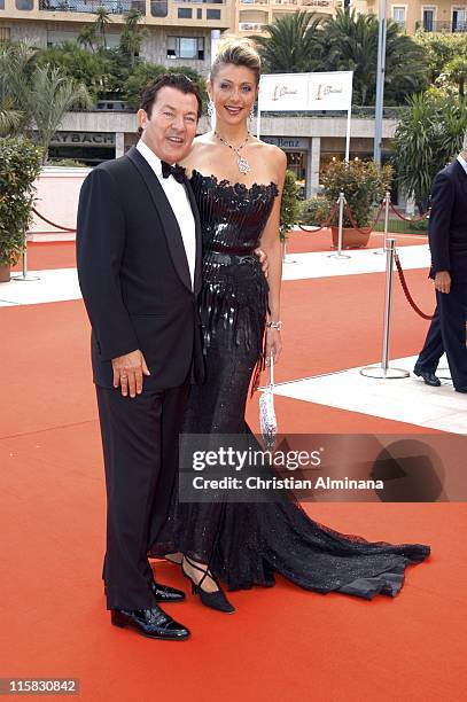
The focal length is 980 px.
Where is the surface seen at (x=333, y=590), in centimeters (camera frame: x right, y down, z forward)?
(37, 88, 360)

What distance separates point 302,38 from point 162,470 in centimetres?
4265

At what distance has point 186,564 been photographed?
356 cm

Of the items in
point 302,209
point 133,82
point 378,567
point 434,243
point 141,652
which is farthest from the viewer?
point 133,82

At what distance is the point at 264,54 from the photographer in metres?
43.8

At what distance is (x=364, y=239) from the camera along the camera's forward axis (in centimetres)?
1777

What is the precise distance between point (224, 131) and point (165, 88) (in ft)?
1.49

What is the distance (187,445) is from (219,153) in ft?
3.51

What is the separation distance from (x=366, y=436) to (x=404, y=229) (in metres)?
18.1

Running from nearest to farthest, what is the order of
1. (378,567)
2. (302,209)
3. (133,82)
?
(378,567)
(302,209)
(133,82)

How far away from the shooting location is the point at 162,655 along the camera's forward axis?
3.09m

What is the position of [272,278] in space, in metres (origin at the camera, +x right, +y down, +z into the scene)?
(0.15, -0.27, 3.69)

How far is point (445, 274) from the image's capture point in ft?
21.4

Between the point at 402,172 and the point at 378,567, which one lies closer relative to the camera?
the point at 378,567

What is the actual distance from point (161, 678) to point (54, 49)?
1616 inches

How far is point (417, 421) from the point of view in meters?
6.02

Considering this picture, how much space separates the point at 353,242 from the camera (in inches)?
698

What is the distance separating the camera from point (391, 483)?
4820mm

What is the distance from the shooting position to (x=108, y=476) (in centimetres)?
322

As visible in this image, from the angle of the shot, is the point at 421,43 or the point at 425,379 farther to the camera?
the point at 421,43

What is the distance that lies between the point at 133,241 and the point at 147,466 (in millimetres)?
725

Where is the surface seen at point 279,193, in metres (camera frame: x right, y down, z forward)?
(0.17, -0.58, 3.62)

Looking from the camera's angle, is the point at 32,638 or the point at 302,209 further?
the point at 302,209
